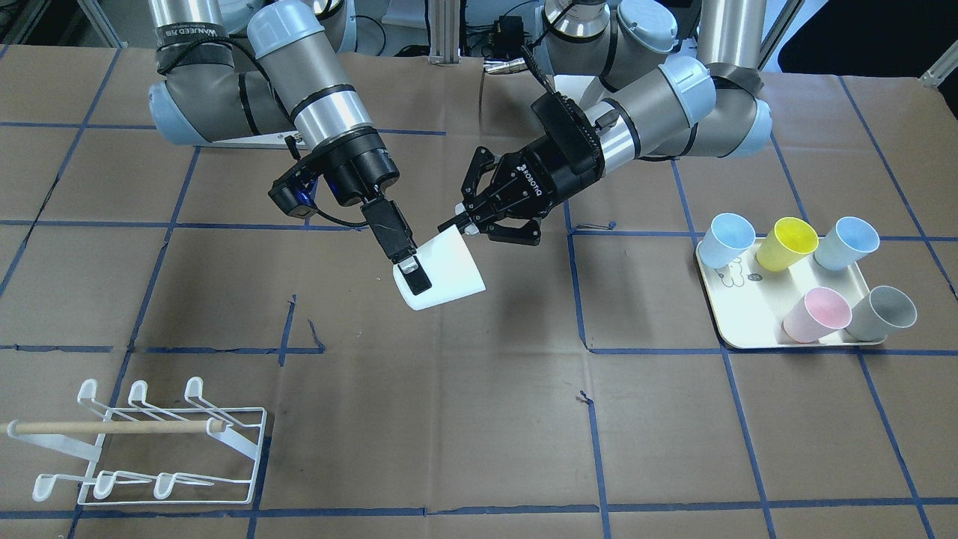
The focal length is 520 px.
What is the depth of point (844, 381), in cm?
86.3
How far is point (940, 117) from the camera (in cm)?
119.0
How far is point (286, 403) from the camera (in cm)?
80.0
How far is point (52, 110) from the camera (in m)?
1.079
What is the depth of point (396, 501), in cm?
73.6
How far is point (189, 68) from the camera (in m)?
0.597
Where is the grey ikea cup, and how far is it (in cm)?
(885, 310), 88.0 cm
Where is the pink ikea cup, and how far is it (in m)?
(822, 311), 0.877 m
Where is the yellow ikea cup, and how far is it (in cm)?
(789, 239), 94.4 cm
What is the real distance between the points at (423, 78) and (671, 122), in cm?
74.3
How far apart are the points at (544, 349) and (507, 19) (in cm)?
190.3
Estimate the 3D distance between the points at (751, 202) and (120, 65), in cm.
137.2
